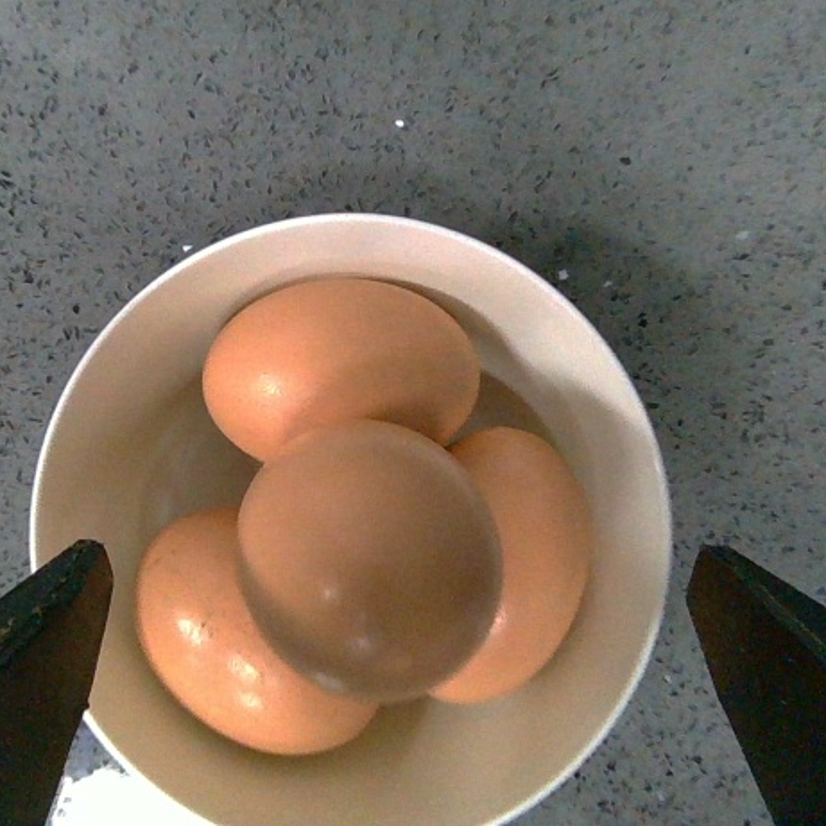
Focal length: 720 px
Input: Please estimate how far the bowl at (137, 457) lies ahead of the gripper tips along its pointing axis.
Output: 2.0 inches
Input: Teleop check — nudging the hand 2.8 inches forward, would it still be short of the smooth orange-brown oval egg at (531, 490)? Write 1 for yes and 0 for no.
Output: 0
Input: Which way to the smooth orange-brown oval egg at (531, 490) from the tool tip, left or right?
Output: right
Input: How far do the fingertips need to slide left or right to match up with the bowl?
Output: left 2.0 inches
